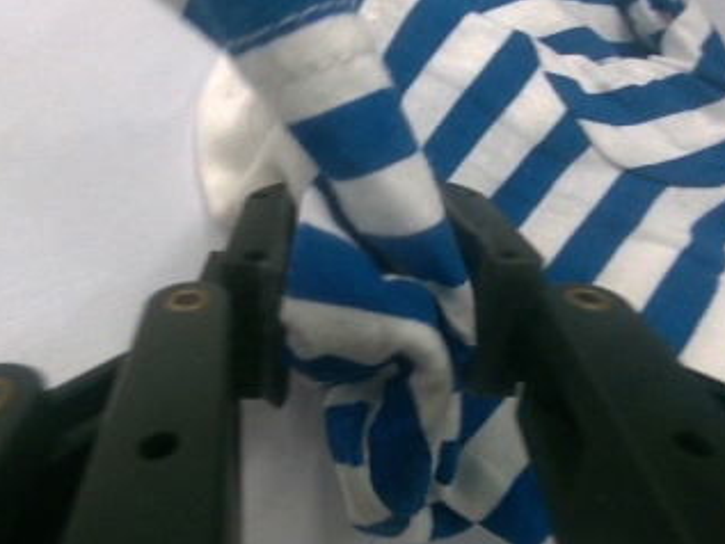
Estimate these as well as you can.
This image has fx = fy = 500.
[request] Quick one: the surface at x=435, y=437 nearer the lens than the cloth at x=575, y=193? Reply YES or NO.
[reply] YES
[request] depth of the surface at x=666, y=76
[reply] 0.114 m
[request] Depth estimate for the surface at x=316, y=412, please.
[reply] 0.102 m
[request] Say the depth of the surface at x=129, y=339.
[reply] 0.095 m
